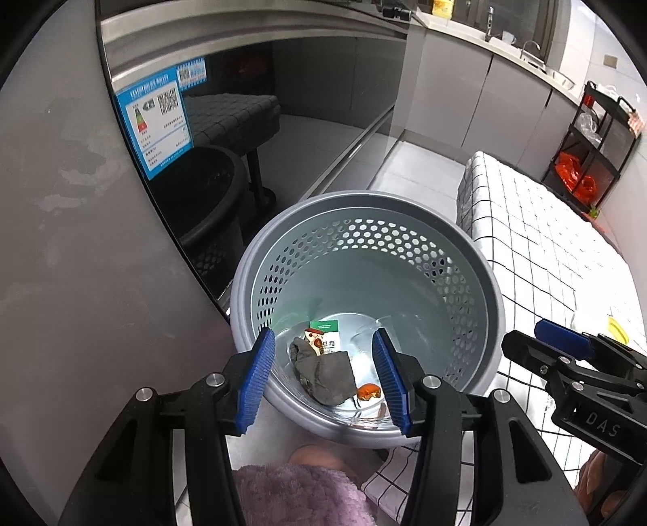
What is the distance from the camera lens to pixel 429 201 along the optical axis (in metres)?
0.98

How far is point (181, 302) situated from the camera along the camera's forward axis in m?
0.21

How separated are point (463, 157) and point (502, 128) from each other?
0.32 m

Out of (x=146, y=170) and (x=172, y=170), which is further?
(x=172, y=170)

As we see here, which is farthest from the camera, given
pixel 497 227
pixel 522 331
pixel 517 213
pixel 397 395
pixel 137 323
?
pixel 517 213

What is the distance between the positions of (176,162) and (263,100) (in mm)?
110

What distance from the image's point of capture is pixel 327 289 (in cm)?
39.5

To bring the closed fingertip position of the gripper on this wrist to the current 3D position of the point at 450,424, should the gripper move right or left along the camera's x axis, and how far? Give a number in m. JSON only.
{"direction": "right", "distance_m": 0.035}

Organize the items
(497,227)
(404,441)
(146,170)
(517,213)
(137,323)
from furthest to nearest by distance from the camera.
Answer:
1. (517,213)
2. (497,227)
3. (137,323)
4. (404,441)
5. (146,170)

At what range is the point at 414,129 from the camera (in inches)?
47.01

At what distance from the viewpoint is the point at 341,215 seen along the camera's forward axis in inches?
11.60

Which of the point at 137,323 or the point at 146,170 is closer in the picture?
the point at 146,170

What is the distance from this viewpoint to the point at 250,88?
0.548 ft

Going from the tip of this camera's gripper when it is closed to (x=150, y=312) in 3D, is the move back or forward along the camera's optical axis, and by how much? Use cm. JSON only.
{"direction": "forward", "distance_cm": 4.7}

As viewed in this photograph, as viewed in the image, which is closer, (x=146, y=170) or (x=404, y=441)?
(x=146, y=170)

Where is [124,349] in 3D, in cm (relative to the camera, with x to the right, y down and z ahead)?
(-17.3, 6.8, 15.7)

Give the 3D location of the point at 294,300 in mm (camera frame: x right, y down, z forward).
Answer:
(-40, 41, 345)

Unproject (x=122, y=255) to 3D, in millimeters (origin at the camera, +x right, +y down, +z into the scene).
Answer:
(-142, -11, 133)

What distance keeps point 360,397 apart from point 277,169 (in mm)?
365

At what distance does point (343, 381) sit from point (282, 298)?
0.16 meters

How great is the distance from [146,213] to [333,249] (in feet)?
0.79

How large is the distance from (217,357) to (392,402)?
0.32m

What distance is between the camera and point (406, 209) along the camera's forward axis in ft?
0.92

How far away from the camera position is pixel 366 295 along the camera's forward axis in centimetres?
40.9

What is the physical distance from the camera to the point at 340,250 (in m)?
0.34

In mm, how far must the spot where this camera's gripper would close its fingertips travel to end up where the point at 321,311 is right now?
309

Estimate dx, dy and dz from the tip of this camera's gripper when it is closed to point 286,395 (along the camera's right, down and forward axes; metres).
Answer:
(-0.025, 0.052, 0.026)
